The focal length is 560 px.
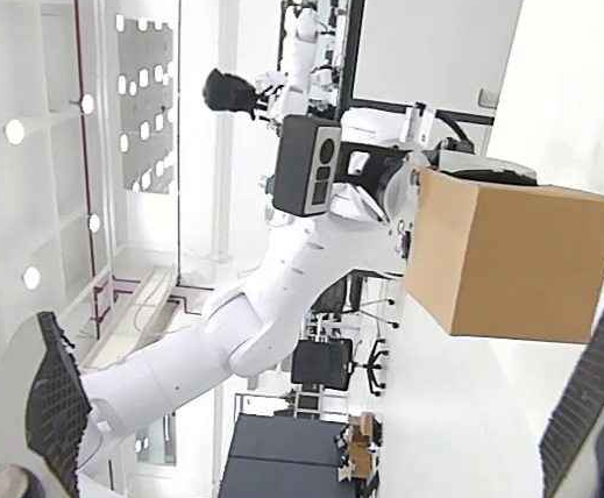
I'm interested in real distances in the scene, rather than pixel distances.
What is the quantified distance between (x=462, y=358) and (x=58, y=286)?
5.315 m

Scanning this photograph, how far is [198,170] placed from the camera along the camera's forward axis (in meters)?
7.397

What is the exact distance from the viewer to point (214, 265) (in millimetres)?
7667

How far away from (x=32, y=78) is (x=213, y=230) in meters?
2.647

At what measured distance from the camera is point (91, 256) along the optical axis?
7.472 meters

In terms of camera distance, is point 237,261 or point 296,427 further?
point 237,261

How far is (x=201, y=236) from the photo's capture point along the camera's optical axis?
757.9 cm

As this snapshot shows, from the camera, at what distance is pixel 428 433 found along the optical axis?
3.527 metres

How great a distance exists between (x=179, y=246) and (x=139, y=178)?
997 millimetres

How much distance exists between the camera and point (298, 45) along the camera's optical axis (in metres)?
2.150

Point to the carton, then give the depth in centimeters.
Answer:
(516, 258), 28.7 centimeters

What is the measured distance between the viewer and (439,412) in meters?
3.337

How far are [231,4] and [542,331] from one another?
7.347 meters

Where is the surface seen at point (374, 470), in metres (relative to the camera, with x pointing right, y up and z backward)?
(0.622, -2.106, -5.094)

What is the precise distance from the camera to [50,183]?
644.3 centimetres

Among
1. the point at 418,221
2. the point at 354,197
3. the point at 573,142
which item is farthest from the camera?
the point at 573,142

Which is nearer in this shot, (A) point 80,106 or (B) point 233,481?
(B) point 233,481

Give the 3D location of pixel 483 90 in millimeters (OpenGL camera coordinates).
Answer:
(327, 292, -1031)
